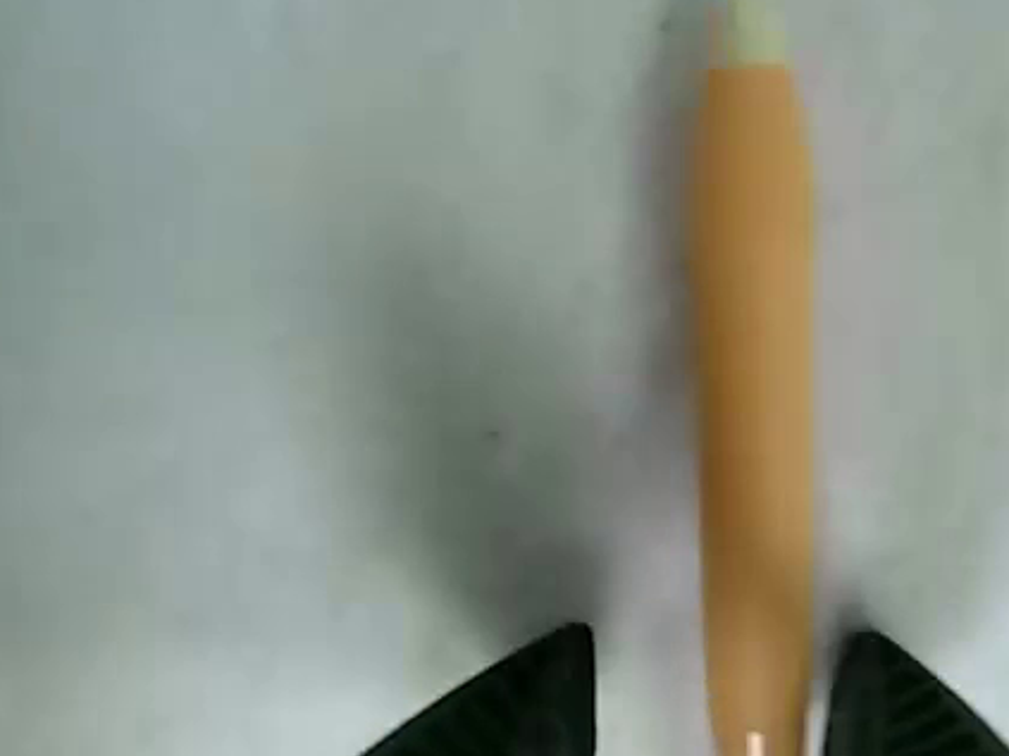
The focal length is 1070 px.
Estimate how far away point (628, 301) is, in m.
0.122
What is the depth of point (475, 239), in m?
0.119
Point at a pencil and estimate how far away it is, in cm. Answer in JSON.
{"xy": [752, 187], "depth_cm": 10.9}
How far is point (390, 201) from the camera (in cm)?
11.7
